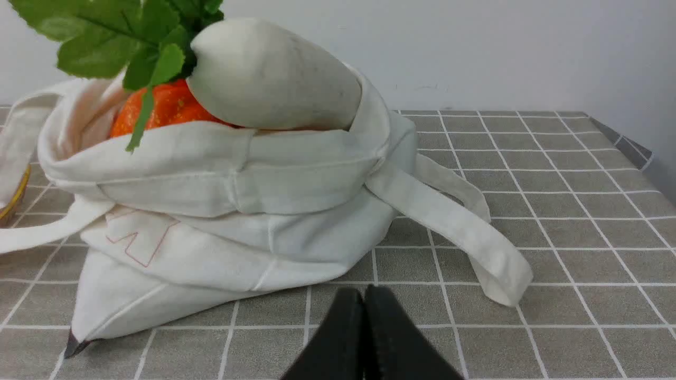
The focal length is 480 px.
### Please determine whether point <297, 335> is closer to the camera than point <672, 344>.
Nope.

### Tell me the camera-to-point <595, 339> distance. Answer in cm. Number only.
32.0

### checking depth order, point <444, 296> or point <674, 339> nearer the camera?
point <674, 339>

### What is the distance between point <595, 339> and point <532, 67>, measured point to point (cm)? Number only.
36.0

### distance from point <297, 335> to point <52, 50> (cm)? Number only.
43.0

